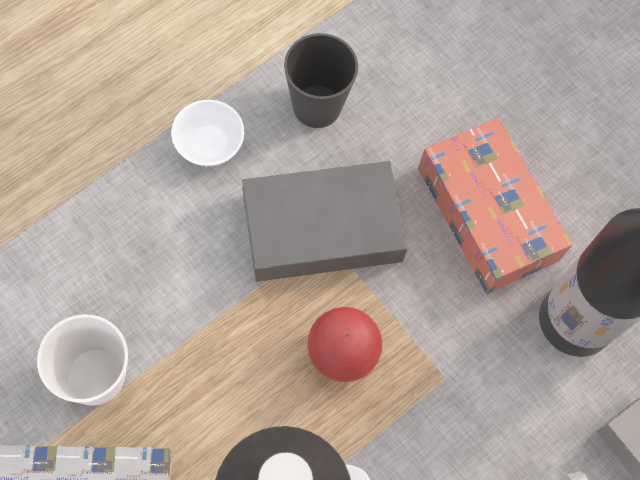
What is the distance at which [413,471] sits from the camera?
114.5 cm

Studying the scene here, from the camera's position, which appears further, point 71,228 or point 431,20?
point 431,20

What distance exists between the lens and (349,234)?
1.184 metres

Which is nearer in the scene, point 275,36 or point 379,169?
point 379,169

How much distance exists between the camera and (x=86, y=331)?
1.125m

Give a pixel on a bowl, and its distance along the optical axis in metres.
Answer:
(207, 132), 1.266 metres

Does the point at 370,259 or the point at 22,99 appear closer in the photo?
the point at 370,259

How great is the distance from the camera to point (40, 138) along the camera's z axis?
6.801 feet

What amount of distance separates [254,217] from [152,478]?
30.3 cm

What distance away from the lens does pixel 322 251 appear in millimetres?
1176

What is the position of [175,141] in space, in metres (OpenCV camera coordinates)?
(-0.167, -0.114, 1.230)

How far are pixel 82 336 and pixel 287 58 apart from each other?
38.2 centimetres

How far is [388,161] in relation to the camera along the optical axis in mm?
1217

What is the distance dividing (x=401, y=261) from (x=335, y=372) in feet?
0.562

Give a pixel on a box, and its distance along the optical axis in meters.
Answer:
(323, 221), 1.188 meters

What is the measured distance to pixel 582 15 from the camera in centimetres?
135.2

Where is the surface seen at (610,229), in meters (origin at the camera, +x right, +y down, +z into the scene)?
(0.271, -0.010, 0.991)

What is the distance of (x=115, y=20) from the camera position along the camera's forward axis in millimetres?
2171

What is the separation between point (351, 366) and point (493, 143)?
0.313m
